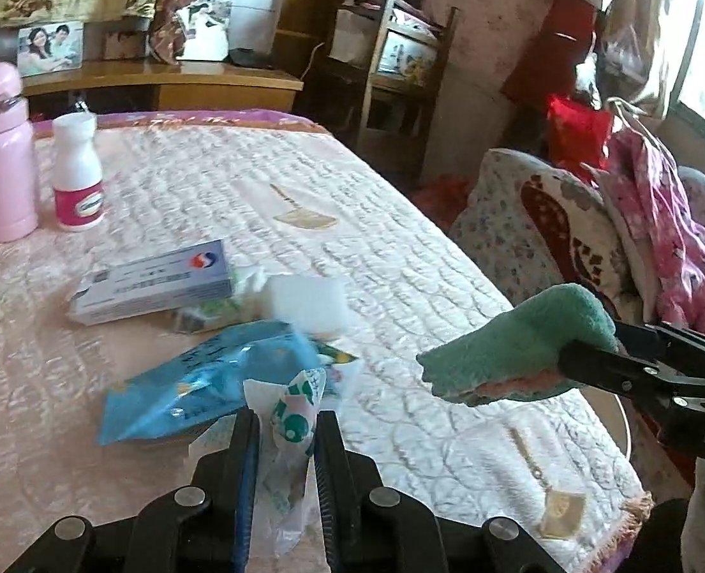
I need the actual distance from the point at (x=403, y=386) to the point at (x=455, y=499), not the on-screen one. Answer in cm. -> 9.3 centimetres
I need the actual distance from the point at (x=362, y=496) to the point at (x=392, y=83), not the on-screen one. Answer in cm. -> 158.5 centimetres
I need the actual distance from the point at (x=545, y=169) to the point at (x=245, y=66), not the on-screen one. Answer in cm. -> 117.1 centimetres
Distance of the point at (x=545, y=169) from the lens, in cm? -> 89.9 centimetres
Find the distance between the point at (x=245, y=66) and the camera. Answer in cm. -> 136.9 centimetres
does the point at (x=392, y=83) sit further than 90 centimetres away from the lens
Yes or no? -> yes
